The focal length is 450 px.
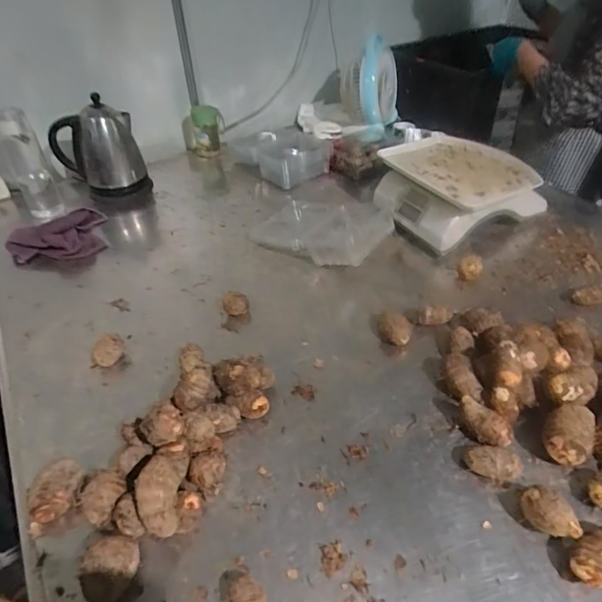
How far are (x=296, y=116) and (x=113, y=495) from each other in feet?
3.882

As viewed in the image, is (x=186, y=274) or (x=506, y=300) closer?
(x=506, y=300)

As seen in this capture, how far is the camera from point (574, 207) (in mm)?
1019

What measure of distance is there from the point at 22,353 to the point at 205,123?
71.3 cm

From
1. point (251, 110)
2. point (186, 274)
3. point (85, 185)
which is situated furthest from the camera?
point (251, 110)

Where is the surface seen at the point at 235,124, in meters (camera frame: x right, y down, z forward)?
(-0.194, -0.519, 1.322)

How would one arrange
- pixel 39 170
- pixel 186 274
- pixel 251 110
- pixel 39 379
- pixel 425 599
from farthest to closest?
pixel 251 110 > pixel 39 170 > pixel 186 274 > pixel 39 379 > pixel 425 599

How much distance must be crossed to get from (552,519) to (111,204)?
1.056 m

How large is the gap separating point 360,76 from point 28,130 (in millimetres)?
849

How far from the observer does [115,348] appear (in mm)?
684

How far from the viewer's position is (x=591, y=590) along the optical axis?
0.462 meters

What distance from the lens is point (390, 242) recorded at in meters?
0.912

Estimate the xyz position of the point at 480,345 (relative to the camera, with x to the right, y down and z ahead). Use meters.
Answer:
(0.273, 0.068, 0.682)

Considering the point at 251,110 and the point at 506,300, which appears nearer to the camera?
the point at 506,300

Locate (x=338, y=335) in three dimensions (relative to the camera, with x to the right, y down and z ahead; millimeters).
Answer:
(63, 57, 747)

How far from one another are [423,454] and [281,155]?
852 mm

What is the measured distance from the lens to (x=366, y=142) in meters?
1.188

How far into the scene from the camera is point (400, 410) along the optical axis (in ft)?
2.048

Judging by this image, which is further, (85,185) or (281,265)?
(85,185)

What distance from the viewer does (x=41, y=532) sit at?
0.519 m

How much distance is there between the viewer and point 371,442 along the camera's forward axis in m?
0.593

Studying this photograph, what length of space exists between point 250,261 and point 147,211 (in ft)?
1.111

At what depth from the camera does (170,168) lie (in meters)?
1.221
